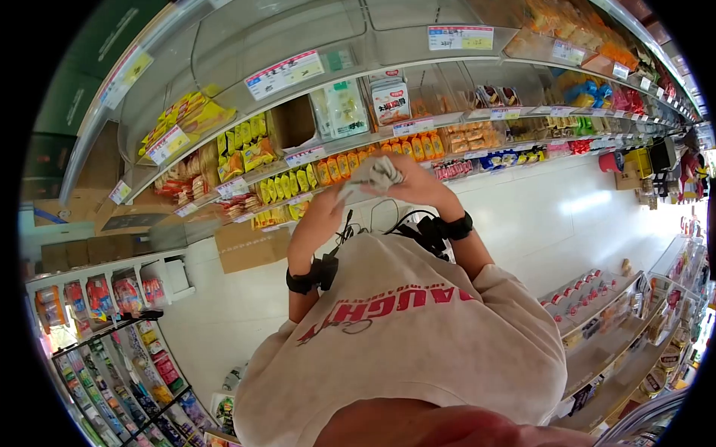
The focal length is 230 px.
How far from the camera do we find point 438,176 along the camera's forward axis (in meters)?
1.080

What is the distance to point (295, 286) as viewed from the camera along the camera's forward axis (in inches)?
14.71

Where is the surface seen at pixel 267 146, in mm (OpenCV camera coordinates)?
(-248, -210, 572)

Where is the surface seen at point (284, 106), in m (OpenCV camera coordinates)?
(-0.232, -0.362, 0.627)

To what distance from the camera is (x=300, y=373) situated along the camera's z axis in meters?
0.221

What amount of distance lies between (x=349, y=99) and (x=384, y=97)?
82 millimetres

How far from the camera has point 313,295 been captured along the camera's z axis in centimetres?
40.1

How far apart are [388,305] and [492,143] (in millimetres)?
800

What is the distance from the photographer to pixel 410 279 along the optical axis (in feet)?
1.114

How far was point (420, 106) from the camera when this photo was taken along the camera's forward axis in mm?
827

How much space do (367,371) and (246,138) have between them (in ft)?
2.183

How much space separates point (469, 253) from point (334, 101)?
0.448 meters

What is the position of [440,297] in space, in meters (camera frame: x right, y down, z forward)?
(0.107, 0.097, 0.279)

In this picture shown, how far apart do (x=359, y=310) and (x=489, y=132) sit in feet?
2.771

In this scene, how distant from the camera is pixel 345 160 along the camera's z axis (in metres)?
0.830

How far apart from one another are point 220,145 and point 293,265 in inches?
20.32

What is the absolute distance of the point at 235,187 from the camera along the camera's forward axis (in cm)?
58.8

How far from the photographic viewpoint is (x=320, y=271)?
1.297ft
